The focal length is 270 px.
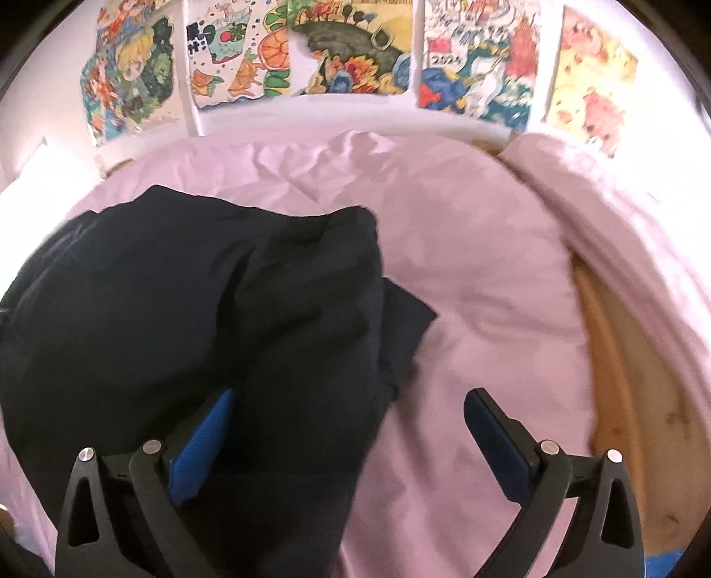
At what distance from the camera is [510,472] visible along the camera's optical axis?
64 mm

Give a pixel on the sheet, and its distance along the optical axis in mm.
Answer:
(480, 285), 229 mm

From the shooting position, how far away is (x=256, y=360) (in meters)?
0.11

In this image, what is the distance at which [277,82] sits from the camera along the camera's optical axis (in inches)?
17.20

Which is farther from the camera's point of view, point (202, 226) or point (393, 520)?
point (202, 226)

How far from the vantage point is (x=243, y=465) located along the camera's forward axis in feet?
0.28

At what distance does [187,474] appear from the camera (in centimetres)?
6.1

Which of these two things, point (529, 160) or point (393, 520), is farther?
point (529, 160)

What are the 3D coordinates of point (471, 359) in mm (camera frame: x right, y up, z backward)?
(92, -41, -193)

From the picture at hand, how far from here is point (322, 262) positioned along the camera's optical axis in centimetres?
15.1

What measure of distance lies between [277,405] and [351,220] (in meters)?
0.15

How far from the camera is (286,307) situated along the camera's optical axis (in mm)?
124

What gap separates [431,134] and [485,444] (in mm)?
613

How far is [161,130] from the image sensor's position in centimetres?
50.7

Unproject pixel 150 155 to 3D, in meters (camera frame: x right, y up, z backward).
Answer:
(-0.469, 0.353, -0.427)

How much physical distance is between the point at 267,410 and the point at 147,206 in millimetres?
199

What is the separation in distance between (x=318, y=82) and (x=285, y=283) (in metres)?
0.57
